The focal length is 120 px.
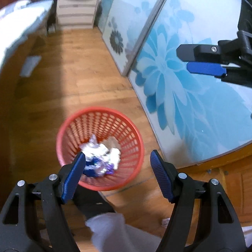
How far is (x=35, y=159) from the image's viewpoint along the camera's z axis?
0.456m

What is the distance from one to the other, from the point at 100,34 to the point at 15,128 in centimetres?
137.9

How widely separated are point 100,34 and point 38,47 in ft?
2.555

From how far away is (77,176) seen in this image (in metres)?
0.094

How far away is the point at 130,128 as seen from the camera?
16.70 inches

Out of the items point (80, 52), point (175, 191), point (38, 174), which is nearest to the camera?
point (175, 191)

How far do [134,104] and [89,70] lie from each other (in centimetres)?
42.9

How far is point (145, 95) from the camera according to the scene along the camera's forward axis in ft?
2.448

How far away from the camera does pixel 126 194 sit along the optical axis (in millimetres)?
543

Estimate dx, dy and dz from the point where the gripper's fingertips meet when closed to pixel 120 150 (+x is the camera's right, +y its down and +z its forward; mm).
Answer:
(-15, 73, 396)

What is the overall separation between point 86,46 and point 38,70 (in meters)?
0.542

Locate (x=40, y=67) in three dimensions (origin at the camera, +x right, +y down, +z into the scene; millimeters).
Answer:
(-658, -466, 676)

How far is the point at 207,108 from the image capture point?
0.396 meters

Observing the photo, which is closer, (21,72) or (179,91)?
(179,91)

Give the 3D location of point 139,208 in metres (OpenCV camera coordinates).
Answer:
(0.082, 0.443, 0.528)

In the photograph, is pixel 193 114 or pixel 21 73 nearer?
pixel 193 114

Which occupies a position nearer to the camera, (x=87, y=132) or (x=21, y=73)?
(x=87, y=132)

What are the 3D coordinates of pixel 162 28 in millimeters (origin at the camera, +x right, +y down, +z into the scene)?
(204, -509, 452)

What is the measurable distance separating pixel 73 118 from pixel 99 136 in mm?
217

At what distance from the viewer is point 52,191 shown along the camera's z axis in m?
0.060

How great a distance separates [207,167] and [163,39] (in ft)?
2.144

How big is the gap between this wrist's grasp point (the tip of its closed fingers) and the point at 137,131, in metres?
0.282

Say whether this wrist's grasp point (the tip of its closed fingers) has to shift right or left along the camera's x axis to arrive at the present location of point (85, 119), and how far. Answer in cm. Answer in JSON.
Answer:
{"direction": "left", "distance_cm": 13.6}

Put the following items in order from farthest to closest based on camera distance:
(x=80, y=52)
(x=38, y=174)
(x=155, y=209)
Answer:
(x=80, y=52) > (x=155, y=209) > (x=38, y=174)

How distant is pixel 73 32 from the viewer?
1020 millimetres

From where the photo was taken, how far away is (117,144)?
525 mm

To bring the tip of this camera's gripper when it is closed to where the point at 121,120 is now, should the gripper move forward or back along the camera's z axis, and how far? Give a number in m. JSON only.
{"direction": "forward", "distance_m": 0.302}
